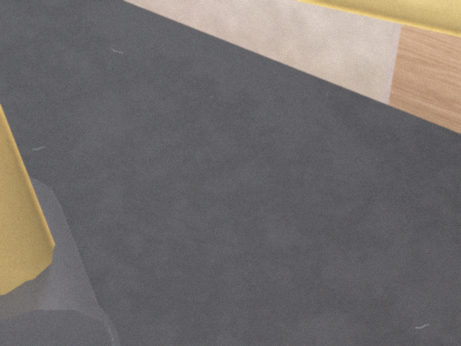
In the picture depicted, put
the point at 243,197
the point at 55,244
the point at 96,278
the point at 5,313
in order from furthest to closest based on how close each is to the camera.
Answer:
the point at 243,197 > the point at 96,278 > the point at 55,244 > the point at 5,313

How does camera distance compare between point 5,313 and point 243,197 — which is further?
point 243,197

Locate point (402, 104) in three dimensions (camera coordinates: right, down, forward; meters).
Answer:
(0.299, -0.120, 1.941)

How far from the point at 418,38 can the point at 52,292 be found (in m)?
1.57

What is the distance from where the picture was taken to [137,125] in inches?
35.05

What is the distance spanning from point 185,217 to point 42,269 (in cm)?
23.0

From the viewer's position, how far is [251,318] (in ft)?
2.50

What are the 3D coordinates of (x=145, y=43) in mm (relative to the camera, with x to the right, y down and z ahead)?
(-73, -111, 961)

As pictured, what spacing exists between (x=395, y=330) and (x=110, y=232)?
216 millimetres

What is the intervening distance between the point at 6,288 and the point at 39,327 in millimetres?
28

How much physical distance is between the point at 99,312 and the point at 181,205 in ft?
0.71

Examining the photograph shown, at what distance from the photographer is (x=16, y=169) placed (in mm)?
559

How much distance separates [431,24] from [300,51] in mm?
1485

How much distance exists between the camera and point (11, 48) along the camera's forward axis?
3.125 feet

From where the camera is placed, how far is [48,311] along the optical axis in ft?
1.92

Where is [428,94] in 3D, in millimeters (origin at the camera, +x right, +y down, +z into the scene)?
(348, -137, 1959)

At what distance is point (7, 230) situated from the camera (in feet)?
1.85

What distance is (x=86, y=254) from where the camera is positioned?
31.36 inches

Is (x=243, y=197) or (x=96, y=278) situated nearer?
(x=96, y=278)

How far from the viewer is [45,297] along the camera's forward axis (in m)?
0.59

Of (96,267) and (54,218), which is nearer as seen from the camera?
(54,218)

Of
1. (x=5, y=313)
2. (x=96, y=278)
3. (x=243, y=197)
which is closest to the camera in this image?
(x=5, y=313)

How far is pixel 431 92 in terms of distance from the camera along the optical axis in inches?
77.29
